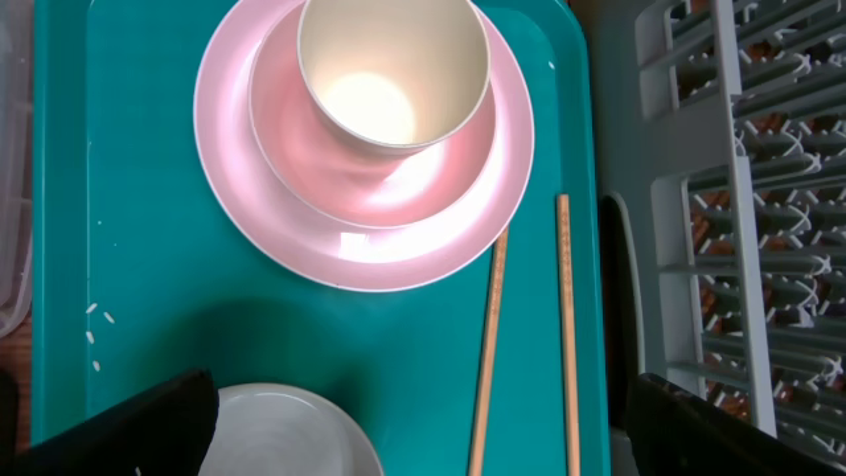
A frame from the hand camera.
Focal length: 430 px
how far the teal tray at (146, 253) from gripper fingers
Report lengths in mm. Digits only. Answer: 193
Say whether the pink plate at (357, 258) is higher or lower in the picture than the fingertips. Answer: higher
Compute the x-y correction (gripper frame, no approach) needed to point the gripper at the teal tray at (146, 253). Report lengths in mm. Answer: left 144; down 32
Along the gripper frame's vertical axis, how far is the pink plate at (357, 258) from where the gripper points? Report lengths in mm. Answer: down 39
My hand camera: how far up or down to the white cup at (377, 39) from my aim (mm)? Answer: up 69
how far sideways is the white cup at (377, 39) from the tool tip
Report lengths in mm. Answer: left 19
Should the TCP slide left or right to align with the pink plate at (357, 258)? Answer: left
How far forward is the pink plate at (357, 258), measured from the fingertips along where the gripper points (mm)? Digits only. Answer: 131
